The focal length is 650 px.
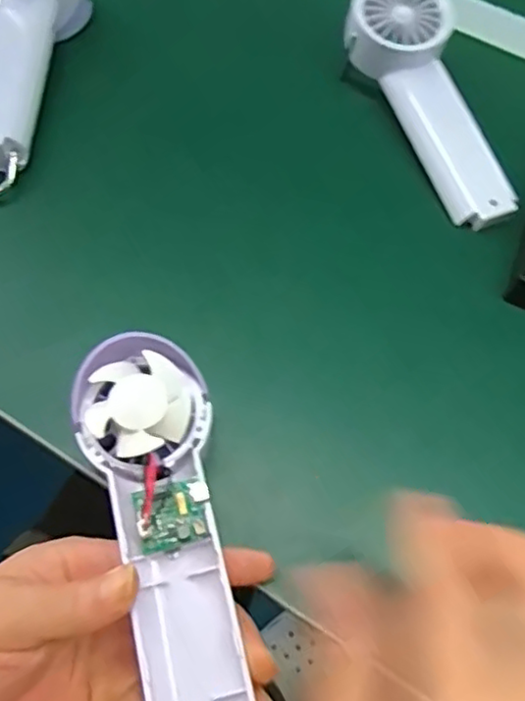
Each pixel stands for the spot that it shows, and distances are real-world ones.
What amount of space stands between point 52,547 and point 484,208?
0.302 m

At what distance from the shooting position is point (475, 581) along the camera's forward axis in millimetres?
205

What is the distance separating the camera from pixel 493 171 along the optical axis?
1.300 ft

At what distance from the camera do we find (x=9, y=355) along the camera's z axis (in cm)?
91.9

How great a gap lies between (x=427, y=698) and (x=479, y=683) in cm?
1.6

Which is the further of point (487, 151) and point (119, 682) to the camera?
point (487, 151)

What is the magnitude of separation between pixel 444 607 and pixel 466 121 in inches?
12.20

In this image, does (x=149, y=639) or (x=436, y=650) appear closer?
(x=436, y=650)

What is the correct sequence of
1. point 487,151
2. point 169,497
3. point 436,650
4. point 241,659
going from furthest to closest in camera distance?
point 487,151 → point 169,497 → point 241,659 → point 436,650

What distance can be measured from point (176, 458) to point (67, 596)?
7.3 centimetres

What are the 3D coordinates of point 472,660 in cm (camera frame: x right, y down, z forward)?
(5.8, 8.6, 18.4)

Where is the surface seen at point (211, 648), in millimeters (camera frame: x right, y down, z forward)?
(-22, 125, 275)

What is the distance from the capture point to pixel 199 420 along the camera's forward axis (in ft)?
1.008

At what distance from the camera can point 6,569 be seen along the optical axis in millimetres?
294

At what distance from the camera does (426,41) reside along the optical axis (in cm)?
40.2

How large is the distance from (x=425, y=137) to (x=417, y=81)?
0.036 meters

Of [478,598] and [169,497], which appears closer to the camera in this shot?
[478,598]

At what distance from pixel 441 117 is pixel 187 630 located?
32.6 centimetres

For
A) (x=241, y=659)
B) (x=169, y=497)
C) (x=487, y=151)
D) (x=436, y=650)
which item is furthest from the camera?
(x=487, y=151)

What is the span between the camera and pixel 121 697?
0.975ft

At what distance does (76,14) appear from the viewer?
1.445ft

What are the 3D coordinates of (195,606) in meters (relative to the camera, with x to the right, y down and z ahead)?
(-0.029, 0.110, 0.282)

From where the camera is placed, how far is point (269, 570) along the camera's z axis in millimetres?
298
